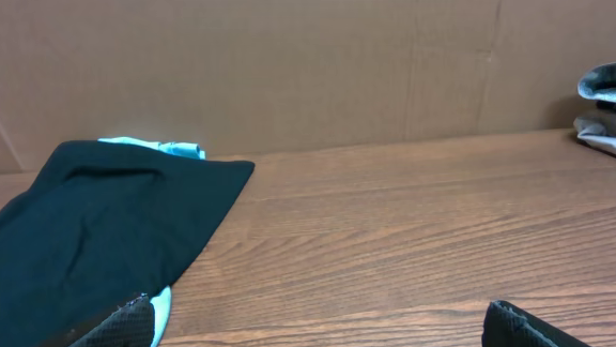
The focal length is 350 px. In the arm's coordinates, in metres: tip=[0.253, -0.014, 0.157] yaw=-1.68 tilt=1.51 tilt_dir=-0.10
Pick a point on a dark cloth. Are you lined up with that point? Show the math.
Dark cloth: at (95, 239)
Going straight down, the gripper lands: below the picture
Gap right in the picture ~ -0.241 m
Gap up in the picture ~ 0.222 m
Picture right, in the arm's axes = (cos(yaw), sin(yaw)) = (cos(-1.68), sin(-1.68)) = (-0.109, -0.994)
Picture up, in the arm's axes = (-sin(yaw), cos(yaw)) = (0.994, -0.109)
Move = gap right * picture right + gap up * picture up = -0.241 * (-0.109, -0.994) + 0.222 * (0.994, -0.109) = (0.247, 0.215) m
Goal = tip + move = (0.253, -0.014) + (0.247, 0.215) = (0.500, 0.201) m
Distance to move = sqrt(0.247**2 + 0.215**2) = 0.327 m
Lined up (within 0.02 m)? 0.327 >= 0.02, so no
